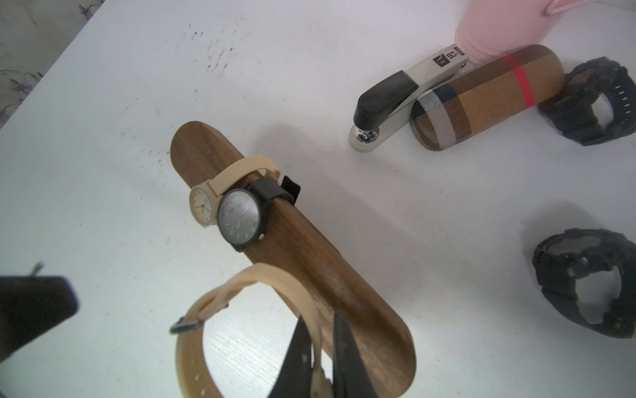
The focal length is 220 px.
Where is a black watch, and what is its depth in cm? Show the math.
Pixel: (243, 206)
Edges: (224, 237), (275, 181)
Apparent span = √((275 − 224)² + (237 − 181)²) = 76 px
True span ≈ 5.6 cm
Depth = focal length × true span ÷ apparent span = 220 × 5.6 ÷ 76 = 16.2 cm
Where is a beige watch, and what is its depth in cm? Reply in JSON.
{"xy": [206, 194], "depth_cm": 17.0}
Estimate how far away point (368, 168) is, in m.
0.259
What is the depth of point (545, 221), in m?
0.223
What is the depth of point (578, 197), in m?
0.225
